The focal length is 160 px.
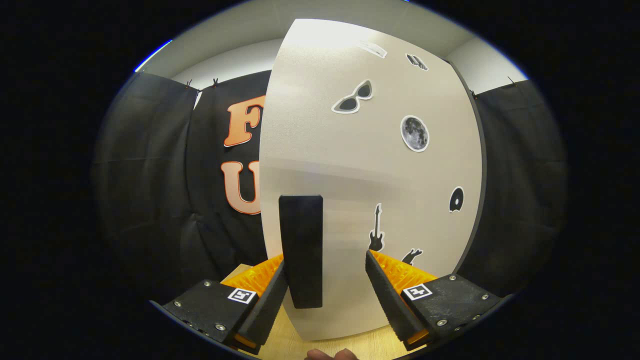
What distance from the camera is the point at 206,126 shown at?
0.722m

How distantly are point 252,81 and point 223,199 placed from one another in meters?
0.803

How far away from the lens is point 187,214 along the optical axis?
0.670 meters

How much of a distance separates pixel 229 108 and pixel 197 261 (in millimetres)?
1037

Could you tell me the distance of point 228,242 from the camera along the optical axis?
28.32 inches

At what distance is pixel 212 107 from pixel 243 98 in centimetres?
24.8

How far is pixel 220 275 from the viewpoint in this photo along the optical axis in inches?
27.68

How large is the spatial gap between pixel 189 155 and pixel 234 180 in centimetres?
42.3

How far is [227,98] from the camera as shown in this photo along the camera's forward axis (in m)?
0.722

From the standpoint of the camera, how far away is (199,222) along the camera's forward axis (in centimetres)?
70.6

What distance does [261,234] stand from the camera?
2.270ft

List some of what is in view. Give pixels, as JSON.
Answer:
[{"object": "black guitar", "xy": [376, 229]}, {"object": "black disc", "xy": [456, 199]}, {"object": "shoe cabinet door", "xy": [350, 160]}, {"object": "grey moon", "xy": [414, 133]}]

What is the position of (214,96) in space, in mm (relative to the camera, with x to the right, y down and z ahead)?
(-726, -679, 731)

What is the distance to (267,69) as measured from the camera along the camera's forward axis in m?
0.714

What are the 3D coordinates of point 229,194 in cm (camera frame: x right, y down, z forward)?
(-46.7, 4.6, 70.4)
